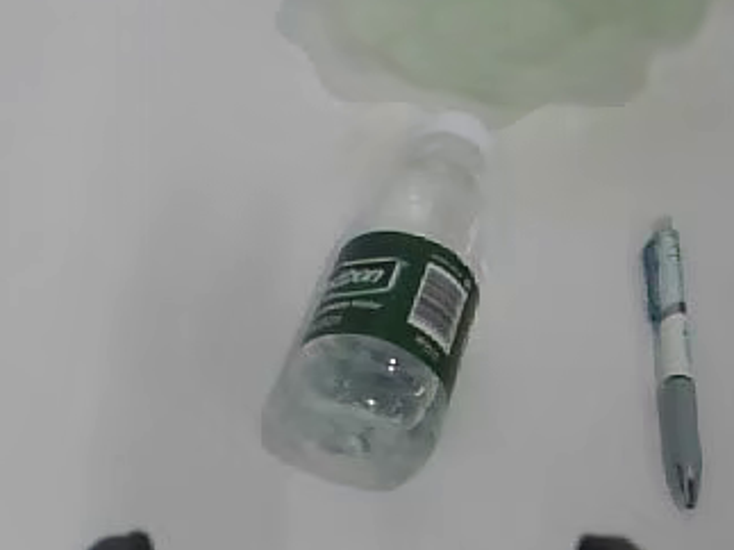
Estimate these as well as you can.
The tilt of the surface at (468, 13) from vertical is 89 degrees.
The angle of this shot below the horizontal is 46 degrees.
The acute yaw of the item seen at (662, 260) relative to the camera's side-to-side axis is 85 degrees.
